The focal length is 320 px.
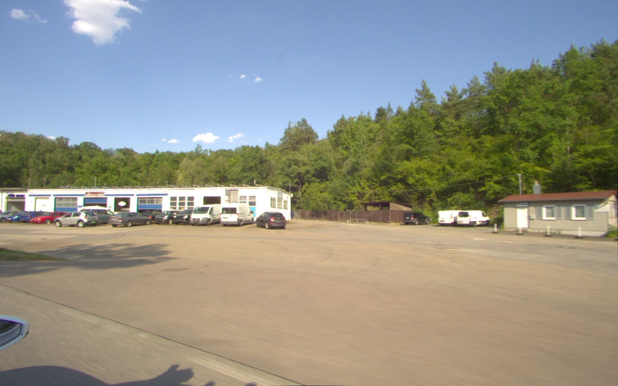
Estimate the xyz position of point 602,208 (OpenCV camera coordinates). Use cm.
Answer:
(2507, 78, 2704)

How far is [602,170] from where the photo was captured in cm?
3321

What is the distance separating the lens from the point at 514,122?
3838cm

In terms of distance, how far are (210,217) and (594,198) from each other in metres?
36.2

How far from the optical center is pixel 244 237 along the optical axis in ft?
71.7

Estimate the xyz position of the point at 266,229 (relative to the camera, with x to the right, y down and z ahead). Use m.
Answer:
(-4.07, 2.80, 29.74)

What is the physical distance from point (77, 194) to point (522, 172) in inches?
2276

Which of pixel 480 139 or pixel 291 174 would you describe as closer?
pixel 480 139

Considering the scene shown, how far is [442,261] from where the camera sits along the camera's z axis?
1265 centimetres

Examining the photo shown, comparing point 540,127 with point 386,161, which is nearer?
point 540,127

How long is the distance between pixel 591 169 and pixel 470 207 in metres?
13.7

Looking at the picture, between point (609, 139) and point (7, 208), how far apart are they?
76231 millimetres

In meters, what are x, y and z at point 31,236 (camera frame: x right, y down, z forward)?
(-18.51, 2.43, 21.03)

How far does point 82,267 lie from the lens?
837cm

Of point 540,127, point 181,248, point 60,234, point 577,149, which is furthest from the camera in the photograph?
point 577,149

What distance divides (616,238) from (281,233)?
27.5 m

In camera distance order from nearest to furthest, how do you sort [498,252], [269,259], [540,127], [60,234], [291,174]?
[269,259]
[498,252]
[60,234]
[540,127]
[291,174]

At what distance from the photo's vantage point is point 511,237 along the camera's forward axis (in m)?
26.8

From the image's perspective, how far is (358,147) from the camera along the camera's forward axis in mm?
63203

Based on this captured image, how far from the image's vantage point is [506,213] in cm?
3330

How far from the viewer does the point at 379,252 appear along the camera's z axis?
15277 millimetres

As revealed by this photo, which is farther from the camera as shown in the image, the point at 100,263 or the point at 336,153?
the point at 336,153

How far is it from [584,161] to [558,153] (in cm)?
922
